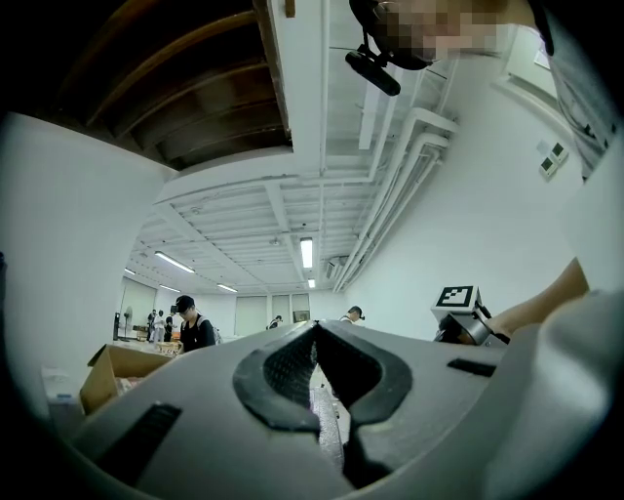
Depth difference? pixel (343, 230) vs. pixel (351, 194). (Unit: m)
0.79 m

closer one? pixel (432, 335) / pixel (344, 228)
pixel (432, 335)

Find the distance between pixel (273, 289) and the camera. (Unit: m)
4.47 m

